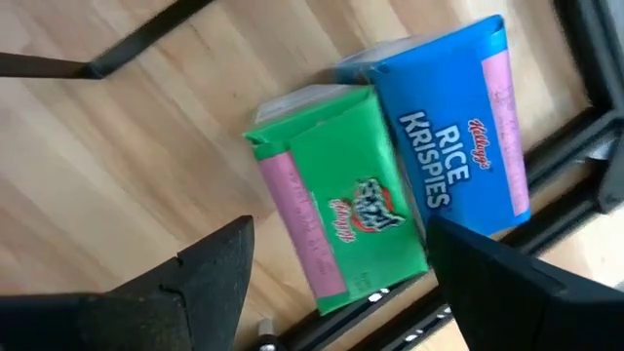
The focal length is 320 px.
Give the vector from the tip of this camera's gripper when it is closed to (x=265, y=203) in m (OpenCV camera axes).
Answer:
(-0.047, 0.001, 0.119)

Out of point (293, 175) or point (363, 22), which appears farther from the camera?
point (363, 22)

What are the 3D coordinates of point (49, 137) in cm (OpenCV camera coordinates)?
(-16.4, -2.3, 19.1)

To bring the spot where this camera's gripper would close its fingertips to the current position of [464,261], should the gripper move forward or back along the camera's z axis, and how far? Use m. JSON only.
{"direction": "back", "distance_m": 0.025}

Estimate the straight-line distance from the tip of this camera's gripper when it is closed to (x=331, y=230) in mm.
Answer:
6

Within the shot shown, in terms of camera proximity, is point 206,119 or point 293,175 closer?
point 293,175

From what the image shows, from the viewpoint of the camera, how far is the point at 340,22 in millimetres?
201

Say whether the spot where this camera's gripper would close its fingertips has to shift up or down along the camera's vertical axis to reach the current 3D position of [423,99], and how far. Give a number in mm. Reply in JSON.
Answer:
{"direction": "up", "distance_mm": 43}

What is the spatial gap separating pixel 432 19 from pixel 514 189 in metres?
0.15

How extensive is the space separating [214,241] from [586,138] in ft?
0.93

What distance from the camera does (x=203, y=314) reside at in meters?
0.07

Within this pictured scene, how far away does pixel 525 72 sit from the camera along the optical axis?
23.1 centimetres

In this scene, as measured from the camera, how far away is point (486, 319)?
0.08m

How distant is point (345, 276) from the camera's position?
114 mm

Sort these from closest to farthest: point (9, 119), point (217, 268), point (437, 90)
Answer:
point (217, 268)
point (437, 90)
point (9, 119)

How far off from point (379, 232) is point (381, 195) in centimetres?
1.4

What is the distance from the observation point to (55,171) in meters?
0.20

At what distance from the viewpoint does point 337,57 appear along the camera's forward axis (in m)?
0.21

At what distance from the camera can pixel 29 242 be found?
0.678ft

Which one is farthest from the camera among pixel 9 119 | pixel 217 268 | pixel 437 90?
pixel 9 119

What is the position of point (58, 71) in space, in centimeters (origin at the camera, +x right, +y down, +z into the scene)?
(-14.9, -6.1, 18.1)

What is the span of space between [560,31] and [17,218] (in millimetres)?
392

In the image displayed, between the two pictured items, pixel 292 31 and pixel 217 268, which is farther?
pixel 292 31

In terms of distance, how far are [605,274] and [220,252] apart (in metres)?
0.39

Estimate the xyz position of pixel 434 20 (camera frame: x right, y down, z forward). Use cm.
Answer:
(7.8, -10.4, 21.0)

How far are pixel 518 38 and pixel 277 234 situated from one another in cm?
22.4

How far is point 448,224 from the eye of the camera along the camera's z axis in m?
0.10
